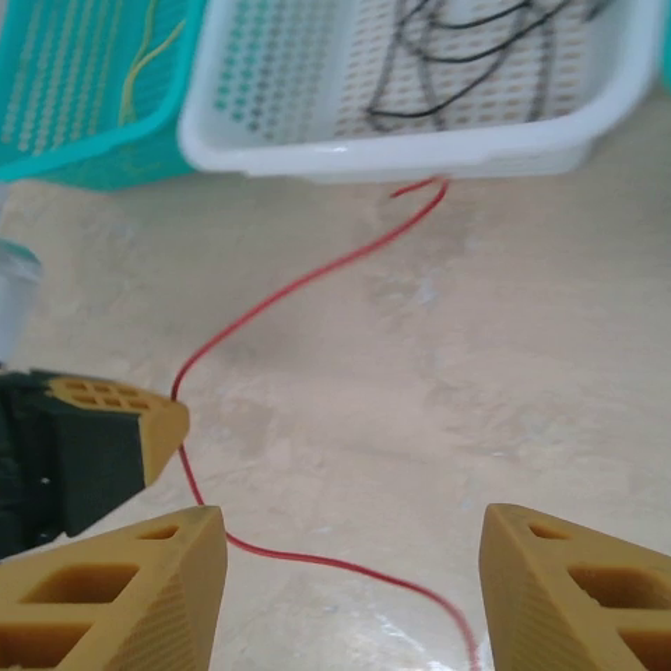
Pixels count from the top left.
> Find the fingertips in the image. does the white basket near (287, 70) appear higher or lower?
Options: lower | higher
higher
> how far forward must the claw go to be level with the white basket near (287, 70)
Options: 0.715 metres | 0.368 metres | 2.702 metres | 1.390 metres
0.368 metres
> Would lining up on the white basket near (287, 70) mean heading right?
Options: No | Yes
No
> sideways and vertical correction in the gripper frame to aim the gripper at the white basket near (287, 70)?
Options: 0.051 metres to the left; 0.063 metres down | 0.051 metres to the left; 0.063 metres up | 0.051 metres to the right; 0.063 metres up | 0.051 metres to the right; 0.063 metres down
0.051 metres to the left; 0.063 metres up
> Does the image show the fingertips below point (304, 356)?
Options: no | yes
yes
